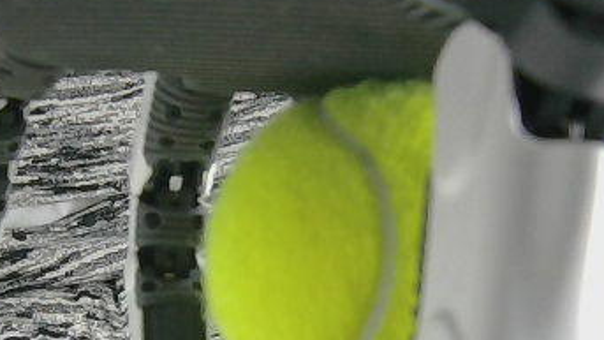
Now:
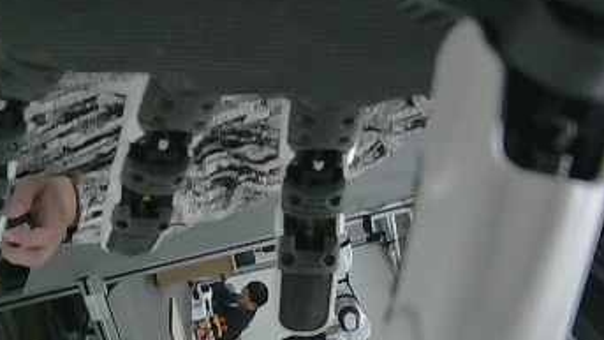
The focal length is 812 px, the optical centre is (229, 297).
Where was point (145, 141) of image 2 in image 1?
moved
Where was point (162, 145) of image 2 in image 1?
moved
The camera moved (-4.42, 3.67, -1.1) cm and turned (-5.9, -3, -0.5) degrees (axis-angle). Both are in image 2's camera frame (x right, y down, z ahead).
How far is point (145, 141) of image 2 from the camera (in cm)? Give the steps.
Match in image 1: it moved, so can't triangulate
Depth by eye ≈ 20.2 cm
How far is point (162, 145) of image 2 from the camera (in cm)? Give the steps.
Match in image 1: it moved, so can't triangulate
Depth by eye ≈ 20.3 cm
